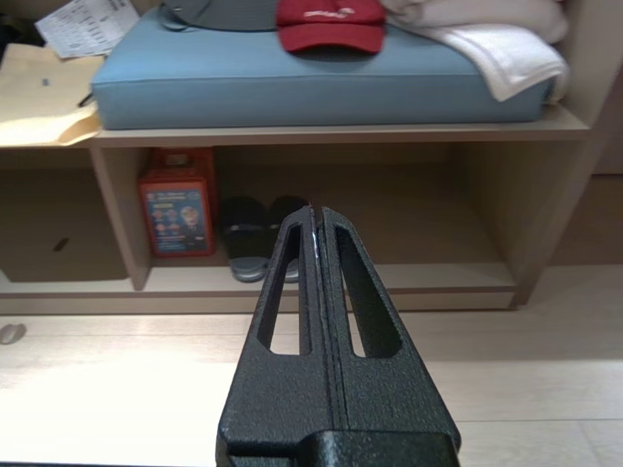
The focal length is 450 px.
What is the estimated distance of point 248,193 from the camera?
1175mm

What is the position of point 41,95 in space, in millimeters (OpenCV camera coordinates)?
(-510, -262, 804)

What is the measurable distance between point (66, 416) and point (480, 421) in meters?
0.734

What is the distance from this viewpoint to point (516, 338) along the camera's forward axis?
93.5cm

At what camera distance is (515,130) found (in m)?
0.739

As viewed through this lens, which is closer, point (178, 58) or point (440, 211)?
point (178, 58)

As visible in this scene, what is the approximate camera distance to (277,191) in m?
1.185

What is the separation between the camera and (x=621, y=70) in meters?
0.686

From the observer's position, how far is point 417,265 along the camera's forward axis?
987 mm

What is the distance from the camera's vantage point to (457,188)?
1.211m

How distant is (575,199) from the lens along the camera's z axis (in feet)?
2.678

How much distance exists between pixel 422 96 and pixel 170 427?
0.697 meters

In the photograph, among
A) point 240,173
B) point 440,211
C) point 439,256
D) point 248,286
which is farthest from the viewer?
point 240,173

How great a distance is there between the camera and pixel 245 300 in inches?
36.61

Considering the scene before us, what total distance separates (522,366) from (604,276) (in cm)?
35.9

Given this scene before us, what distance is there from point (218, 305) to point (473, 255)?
0.571 metres

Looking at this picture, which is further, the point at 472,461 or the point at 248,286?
the point at 248,286

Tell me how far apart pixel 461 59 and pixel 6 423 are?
0.985 metres

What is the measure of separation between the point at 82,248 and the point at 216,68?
1.873 feet

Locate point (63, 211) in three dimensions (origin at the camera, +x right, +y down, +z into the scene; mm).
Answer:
(-635, -56, 1092)

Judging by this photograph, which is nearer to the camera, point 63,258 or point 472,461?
point 472,461

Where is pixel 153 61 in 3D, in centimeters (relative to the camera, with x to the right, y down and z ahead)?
(-25.4, -27.6, 69.7)

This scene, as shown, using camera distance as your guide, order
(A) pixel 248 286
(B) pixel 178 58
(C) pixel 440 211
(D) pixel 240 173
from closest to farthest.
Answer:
(B) pixel 178 58
(A) pixel 248 286
(C) pixel 440 211
(D) pixel 240 173
